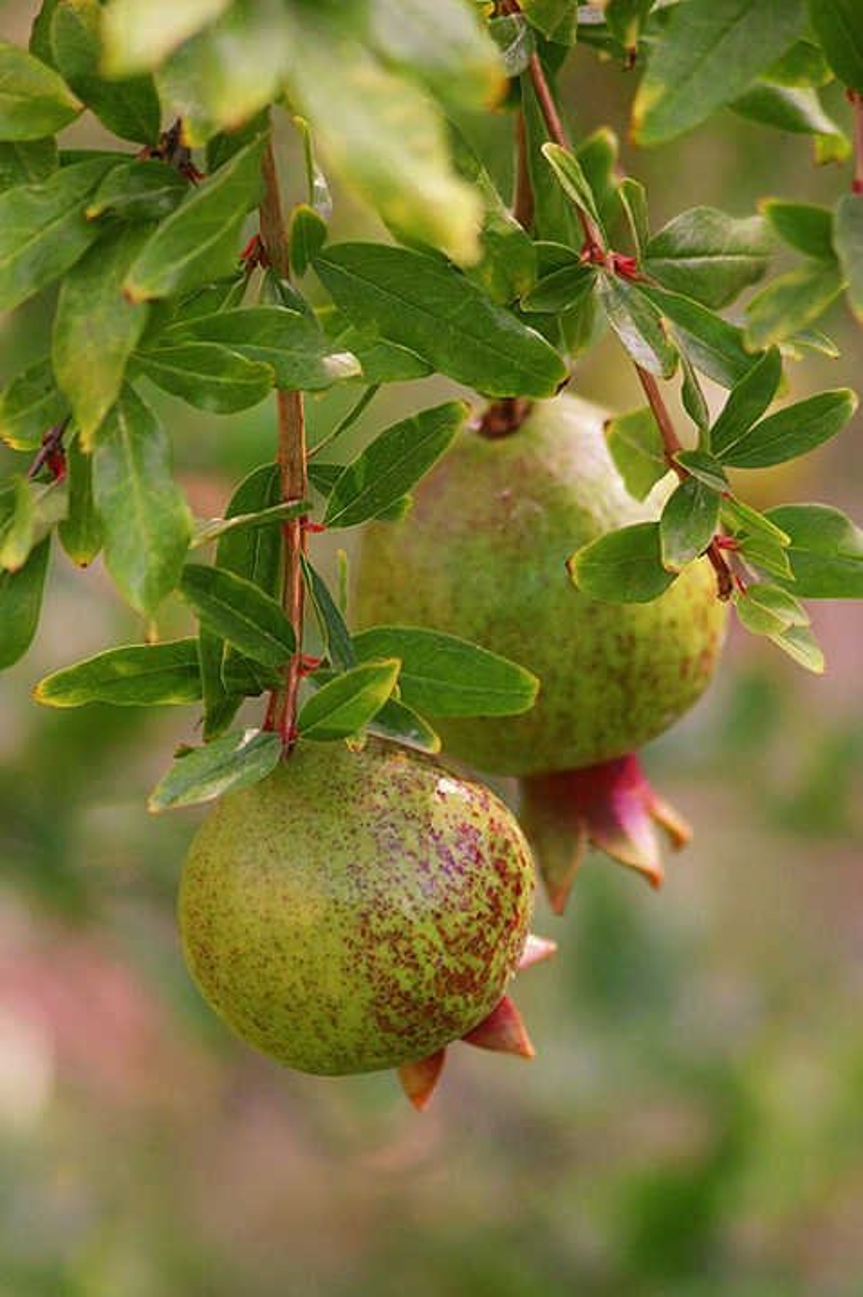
- object width the unripe pomegranate at (547, 625) (metres): 0.078
- the green leaf at (253, 569) observed depth (metres): 0.491
- greater camera distance (the fruit stalk at (286, 461), the unripe pomegranate at (547, 625)): unripe pomegranate
- bigger object the fruit stalk at (286, 461) | the green leaf at (253, 569): fruit stalk
